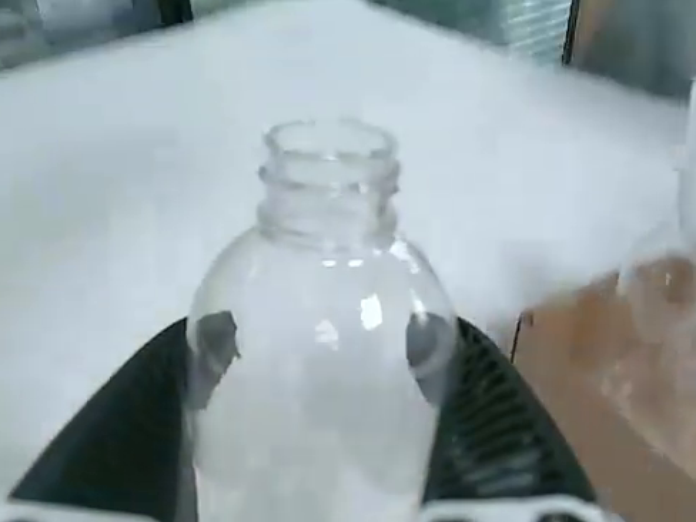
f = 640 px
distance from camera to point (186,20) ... 666 mm
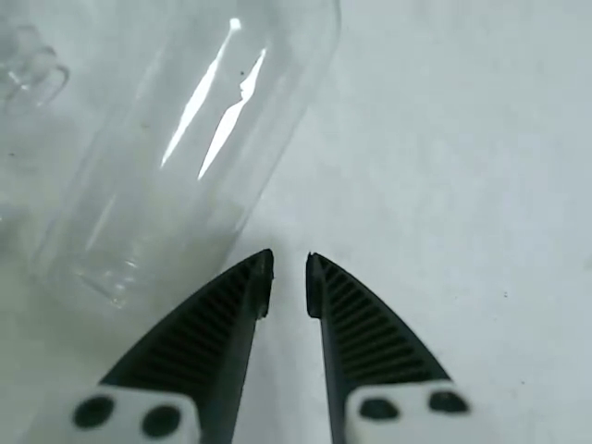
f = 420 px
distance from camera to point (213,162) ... 138 mm
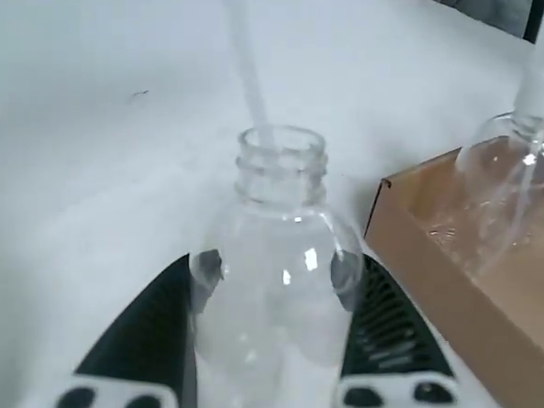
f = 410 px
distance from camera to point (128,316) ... 98 mm
